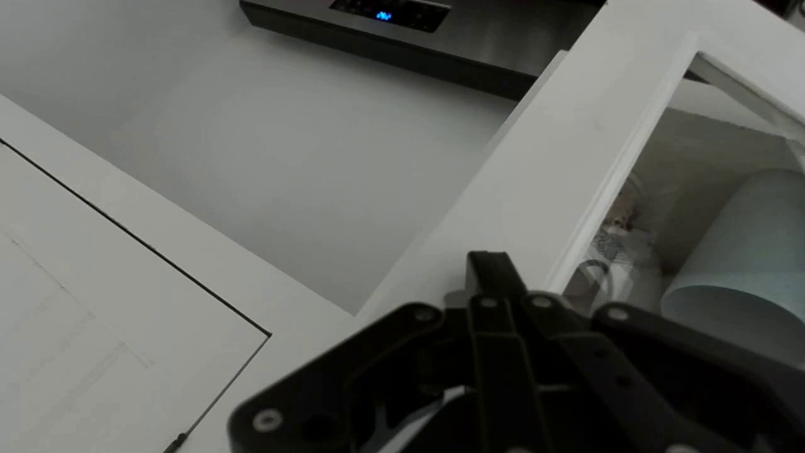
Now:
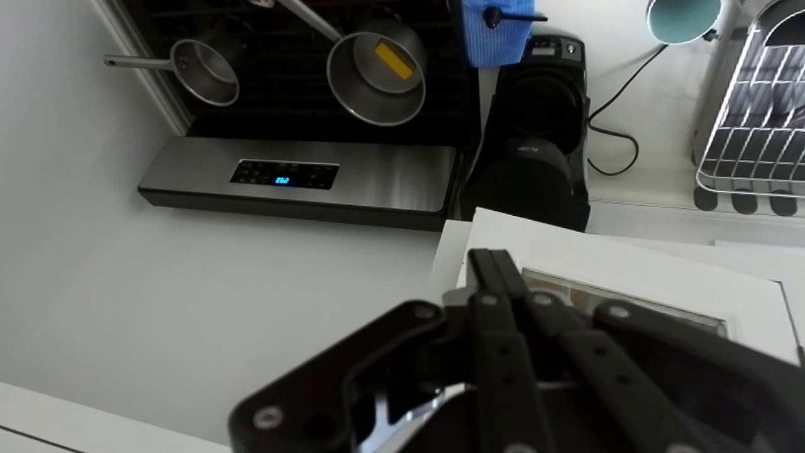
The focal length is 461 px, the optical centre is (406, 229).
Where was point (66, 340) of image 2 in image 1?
[151, 134]
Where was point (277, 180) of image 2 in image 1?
[378, 14]
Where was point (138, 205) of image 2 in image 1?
[238, 25]
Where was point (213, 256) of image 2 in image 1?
[297, 85]
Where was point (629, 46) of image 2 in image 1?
out of view
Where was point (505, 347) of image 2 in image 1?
on the gripper
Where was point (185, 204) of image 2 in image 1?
[281, 23]
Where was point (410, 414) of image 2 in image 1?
moved
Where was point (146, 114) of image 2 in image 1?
out of view
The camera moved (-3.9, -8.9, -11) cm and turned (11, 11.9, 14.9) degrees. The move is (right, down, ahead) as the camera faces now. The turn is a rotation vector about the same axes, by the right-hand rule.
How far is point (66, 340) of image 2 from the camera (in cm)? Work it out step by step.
Match in image 1: (151, 134)
Lens distortion: small
Corrected for the turn = (151, 134) rotated by (-11, -11.9, -14.9) degrees = (4, 308)
Shift in x = 4 - 66 = -62 px
Pixels from centre = 4 - 406 = -402 px
Depth = (focal length · move right - pixels from centre · move ahead) / shift = (461 · (-3.9) - (-402) · (-11)) / (-62) = (-1797.9 - 4422) / (-62) = -6219.9 / (-62) = 100.3 cm
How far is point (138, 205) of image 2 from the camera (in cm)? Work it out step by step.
Match in image 1: (238, 25)
Lens distortion: small
Corrected for the turn = (238, 25) rotated by (-11, -11.9, -14.9) degrees = (93, 170)
Shift in x = 93 - 138 = -45 px
Pixels from centre = 93 - 406 = -313 px
Depth = (focal length · move right - pixels from centre · move ahead) / shift = (461 · (-3.9) - (-313) · (-11)) / (-45) = (-1797.9 - 3443) / (-45) = -5240.9 / (-45) = 116.5 cm
